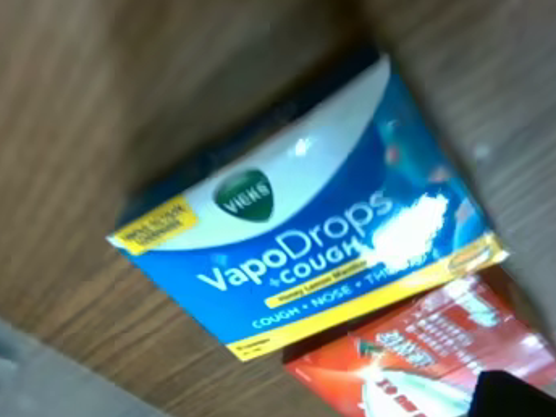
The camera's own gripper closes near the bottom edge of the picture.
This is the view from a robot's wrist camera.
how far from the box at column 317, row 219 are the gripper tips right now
Around 0.087 m to the box at column 317, row 219.
